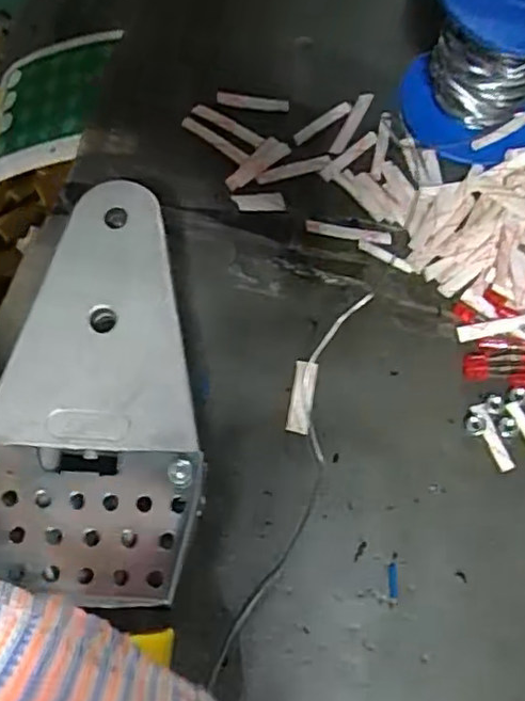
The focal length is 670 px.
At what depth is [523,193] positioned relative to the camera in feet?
0.918

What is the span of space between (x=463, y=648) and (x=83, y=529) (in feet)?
0.425

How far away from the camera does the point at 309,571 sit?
222 millimetres

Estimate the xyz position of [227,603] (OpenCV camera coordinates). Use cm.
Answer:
(-1.2, 8.4, 21.8)

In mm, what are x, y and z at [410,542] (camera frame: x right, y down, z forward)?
(51, 67, 229)

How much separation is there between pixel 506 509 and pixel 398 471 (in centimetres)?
4.0

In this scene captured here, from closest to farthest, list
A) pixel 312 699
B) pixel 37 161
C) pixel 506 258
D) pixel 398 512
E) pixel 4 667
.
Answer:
pixel 4 667
pixel 312 699
pixel 398 512
pixel 506 258
pixel 37 161

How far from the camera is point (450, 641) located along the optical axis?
21.7 centimetres

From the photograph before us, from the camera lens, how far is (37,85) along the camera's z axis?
322 millimetres

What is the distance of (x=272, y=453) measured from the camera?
0.238 m

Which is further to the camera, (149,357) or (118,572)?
(149,357)

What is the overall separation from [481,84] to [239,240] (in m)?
0.113

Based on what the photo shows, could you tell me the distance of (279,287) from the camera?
265 mm

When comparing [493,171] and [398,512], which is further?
[493,171]

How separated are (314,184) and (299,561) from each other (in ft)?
0.509

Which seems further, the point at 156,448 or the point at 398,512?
the point at 398,512

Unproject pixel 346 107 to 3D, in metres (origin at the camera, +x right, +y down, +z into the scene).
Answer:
(0.036, -0.105, 0.301)

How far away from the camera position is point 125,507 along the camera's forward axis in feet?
0.634

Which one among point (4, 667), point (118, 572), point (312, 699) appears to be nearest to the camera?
point (4, 667)

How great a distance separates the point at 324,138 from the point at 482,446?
0.477 ft

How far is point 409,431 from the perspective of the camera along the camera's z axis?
0.243m

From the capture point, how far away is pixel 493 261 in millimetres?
267

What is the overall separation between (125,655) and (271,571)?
0.078 metres
